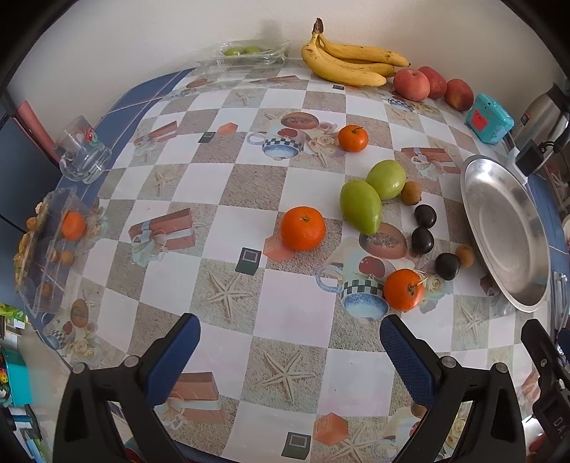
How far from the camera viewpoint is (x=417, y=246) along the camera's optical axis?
187 millimetres

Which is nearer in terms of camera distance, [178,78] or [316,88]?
[316,88]

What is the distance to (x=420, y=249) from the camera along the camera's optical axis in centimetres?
18.6

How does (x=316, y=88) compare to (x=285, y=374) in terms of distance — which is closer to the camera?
(x=285, y=374)

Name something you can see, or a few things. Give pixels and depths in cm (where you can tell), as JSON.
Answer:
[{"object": "clear fruit box", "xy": [53, 245]}, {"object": "big empty steel plate", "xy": [473, 199], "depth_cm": 21.4}, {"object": "glass mug", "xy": [82, 152]}]

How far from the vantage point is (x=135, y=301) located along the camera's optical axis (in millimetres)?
189

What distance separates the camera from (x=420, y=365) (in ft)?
0.21

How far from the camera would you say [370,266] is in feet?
0.64

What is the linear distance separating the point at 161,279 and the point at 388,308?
0.22m

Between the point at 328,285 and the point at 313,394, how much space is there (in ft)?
0.32

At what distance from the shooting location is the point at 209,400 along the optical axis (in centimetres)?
15.4

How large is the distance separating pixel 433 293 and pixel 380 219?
93 mm

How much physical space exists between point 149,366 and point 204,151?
0.27 meters

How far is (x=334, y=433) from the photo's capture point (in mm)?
138

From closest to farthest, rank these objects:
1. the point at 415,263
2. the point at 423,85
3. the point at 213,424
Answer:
the point at 213,424
the point at 415,263
the point at 423,85

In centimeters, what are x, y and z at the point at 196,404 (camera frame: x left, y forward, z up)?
(8.4, 15.1, -14.1)

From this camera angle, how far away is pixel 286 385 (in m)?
0.16

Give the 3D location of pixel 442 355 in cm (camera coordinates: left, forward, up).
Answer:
(-15.2, 15.8, -10.3)
